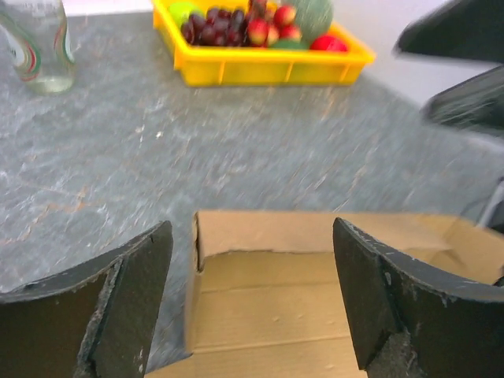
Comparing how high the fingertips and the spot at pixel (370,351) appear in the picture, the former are higher.
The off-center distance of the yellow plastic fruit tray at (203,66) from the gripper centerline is 73 mm to the left.
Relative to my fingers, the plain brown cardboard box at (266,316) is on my right.
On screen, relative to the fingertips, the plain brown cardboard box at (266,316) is lower.
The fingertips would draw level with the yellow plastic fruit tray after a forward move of 347 mm.
